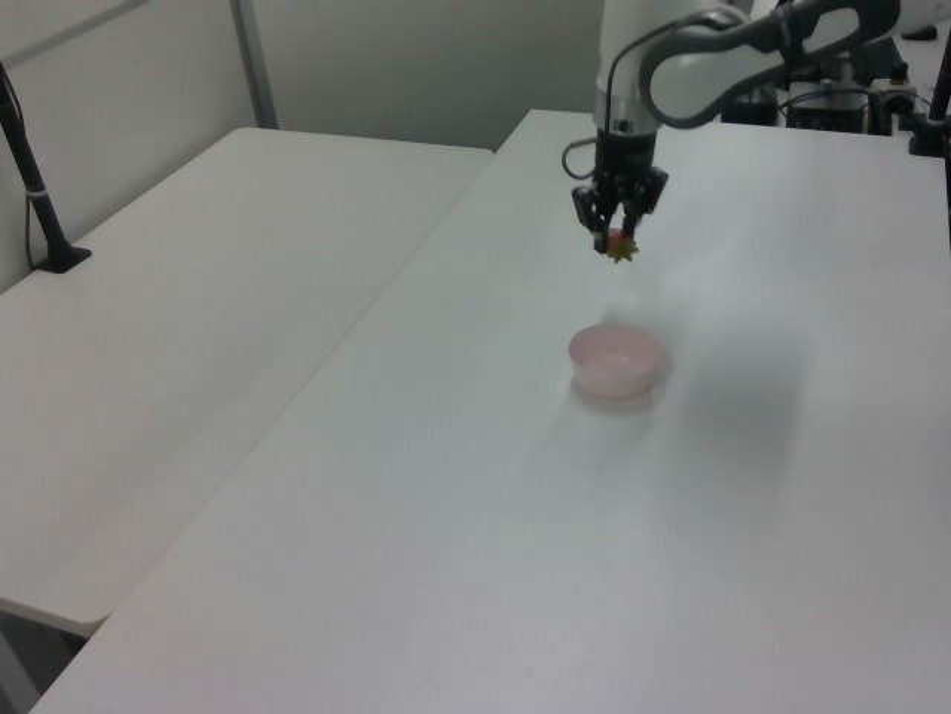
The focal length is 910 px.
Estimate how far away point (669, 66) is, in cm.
92.8
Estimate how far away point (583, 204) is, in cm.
114.6
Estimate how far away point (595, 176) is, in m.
1.151
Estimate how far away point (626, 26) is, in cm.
100.9
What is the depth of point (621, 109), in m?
1.066
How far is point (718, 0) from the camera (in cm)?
100.5
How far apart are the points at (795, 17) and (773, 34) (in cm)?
2.5
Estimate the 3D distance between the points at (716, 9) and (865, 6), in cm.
18.3
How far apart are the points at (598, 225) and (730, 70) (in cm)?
31.2
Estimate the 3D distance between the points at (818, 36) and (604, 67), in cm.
26.4
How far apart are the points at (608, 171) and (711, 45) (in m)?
0.244
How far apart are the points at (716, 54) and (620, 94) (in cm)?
16.7
